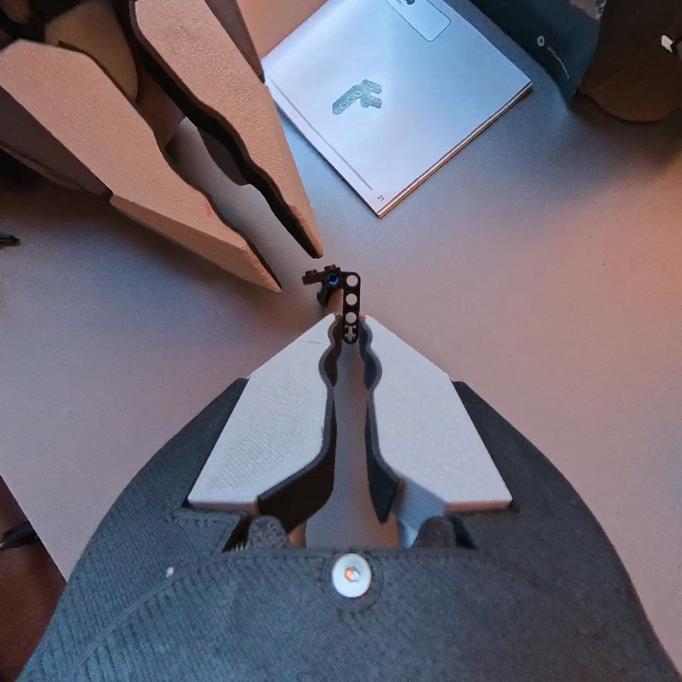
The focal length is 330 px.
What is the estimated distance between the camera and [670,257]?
0.475ft

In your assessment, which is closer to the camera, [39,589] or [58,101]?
[58,101]

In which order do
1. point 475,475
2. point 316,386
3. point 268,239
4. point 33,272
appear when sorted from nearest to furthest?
point 475,475 → point 316,386 → point 268,239 → point 33,272

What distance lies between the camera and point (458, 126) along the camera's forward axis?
170 mm

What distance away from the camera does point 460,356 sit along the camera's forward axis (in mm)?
155

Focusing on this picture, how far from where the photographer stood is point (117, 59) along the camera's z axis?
12.8 centimetres

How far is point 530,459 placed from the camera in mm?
71

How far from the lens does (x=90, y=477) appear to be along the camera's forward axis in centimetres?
17.8

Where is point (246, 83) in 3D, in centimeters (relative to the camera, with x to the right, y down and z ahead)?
(-3.3, -9.2, 12.2)

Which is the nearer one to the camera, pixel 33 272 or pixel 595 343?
pixel 595 343

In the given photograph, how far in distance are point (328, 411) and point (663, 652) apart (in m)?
0.069

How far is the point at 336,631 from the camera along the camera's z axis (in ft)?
0.141

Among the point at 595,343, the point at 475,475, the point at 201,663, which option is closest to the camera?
the point at 201,663

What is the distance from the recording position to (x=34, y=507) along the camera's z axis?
18.1 cm

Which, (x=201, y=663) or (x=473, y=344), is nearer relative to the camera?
(x=201, y=663)

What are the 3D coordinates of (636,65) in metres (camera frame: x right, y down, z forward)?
(0.143, -0.132, 0.157)

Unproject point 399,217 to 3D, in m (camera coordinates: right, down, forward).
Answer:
(0.031, -0.063, 0.170)

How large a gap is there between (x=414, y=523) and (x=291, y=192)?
12.1cm

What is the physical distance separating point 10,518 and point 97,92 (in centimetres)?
26.1

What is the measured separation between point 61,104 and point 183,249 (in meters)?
0.088

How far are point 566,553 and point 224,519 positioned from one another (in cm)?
6.1

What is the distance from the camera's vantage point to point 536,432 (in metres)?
0.144

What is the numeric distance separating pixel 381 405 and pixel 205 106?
0.119m
